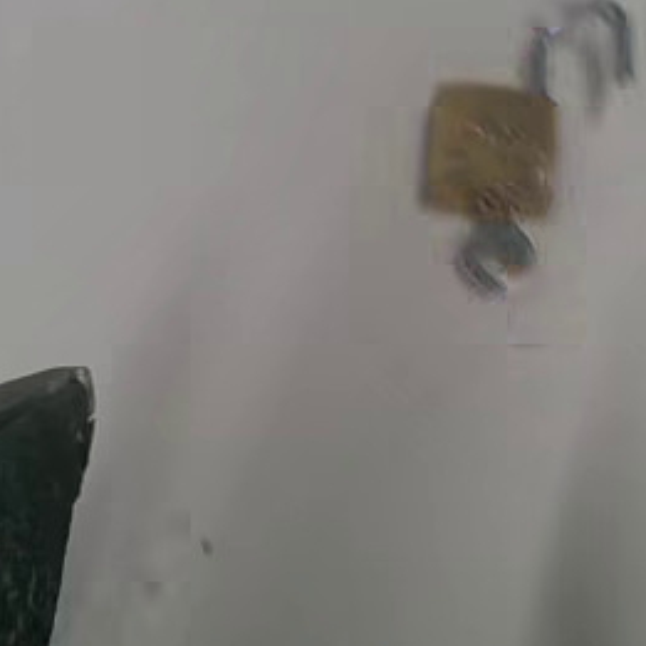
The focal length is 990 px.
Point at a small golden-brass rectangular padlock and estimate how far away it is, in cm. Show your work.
Position in the image: (493, 132)
Edge pixels: (429, 148), (555, 156)
Span in pixels = √((555 − 429)² + (156 − 148)²) = 126 px
True span ≈ 2.4 cm
Depth = focal length × true span ÷ span in pixels = 990 × 2.4 ÷ 126 = 18.9 cm
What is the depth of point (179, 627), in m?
0.14
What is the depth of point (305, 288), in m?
0.17
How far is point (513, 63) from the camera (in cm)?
19.5
